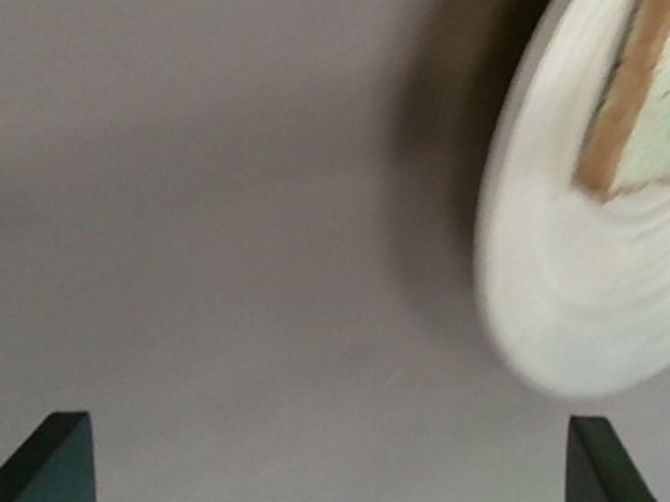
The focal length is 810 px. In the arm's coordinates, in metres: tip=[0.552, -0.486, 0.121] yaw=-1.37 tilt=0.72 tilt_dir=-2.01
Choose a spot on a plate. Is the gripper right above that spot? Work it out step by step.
Plate: pixel (596, 293)
Where the gripper would land: (121, 209)
Offset right in the picture: about 0.220 m
Offset up in the picture: about -0.124 m
Picture right, in the arm's axes = (cos(yaw), sin(yaw)) = (cos(-1.37), sin(-1.37)) = (0.199, -0.980)
Picture up, in the arm's axes = (-sin(yaw), cos(yaw)) = (0.980, 0.199)
Move = offset right * picture right + offset up * picture up = 0.220 * (0.199, -0.980) + (-0.124) * (0.980, 0.199) = (-0.078, -0.240) m
New position = tip + move = (0.552, -0.486) + (-0.078, -0.240) = (0.474, -0.726) m
Length of the move = sqrt((-0.078)^2 + (-0.240)^2) = 0.252 m
Lined up (within 0.02 m)? 0.252 >= 0.02, so no
